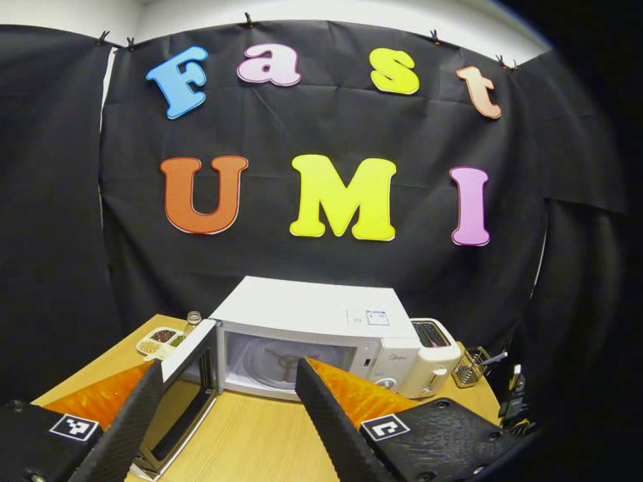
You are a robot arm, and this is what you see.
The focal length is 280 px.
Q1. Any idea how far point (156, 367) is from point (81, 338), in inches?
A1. 37.5

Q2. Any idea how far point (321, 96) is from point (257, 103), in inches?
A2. 8.3

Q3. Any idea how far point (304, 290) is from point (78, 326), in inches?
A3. 32.0

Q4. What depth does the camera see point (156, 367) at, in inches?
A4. 4.4

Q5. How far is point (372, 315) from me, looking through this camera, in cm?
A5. 51.1

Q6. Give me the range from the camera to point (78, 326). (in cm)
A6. 60.9

